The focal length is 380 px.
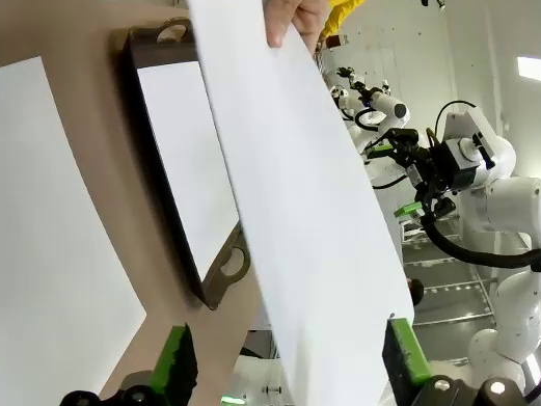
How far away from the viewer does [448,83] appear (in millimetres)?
4809

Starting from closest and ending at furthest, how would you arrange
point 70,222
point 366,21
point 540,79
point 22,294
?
point 22,294, point 70,222, point 540,79, point 366,21

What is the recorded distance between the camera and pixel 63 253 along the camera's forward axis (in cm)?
32.9

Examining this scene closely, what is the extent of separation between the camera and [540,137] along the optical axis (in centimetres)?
320.6

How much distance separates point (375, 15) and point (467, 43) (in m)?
1.324

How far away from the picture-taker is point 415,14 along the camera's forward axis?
4.467 metres

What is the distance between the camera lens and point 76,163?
342mm

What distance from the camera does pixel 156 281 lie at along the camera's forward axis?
1.446 ft

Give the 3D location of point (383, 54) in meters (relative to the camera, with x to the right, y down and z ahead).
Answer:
(1.536, -2.019, 4.697)

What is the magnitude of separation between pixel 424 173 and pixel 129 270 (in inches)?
18.29

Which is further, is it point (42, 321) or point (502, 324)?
point (502, 324)

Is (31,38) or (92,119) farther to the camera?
(92,119)

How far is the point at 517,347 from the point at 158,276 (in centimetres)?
78.8

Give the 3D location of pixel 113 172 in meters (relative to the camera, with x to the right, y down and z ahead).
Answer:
(-0.174, -0.034, 0.394)

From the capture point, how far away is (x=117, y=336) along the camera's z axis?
38.7 cm

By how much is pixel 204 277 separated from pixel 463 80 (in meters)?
5.364

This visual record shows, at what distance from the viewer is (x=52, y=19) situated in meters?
0.317
